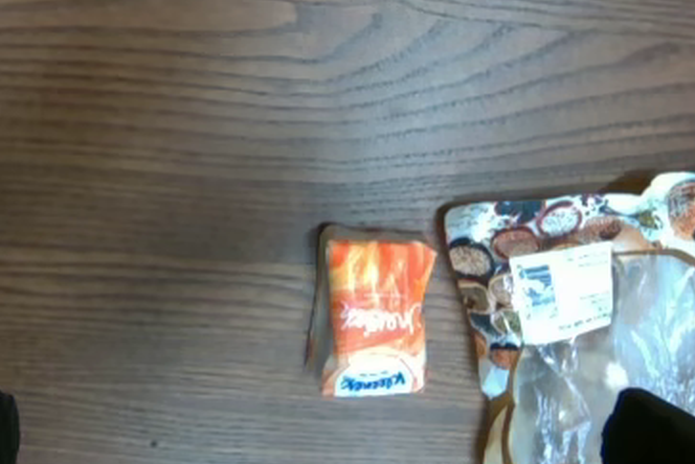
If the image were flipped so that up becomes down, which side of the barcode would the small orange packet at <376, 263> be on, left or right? Left
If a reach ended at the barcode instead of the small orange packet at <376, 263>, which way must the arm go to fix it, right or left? Left
